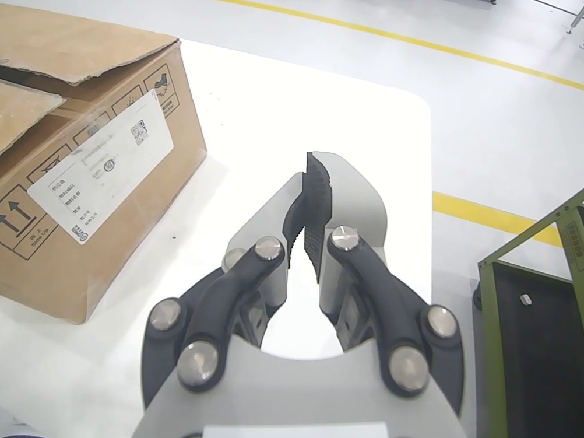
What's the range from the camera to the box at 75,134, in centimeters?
19.2 cm

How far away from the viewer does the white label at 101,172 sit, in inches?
8.7 in

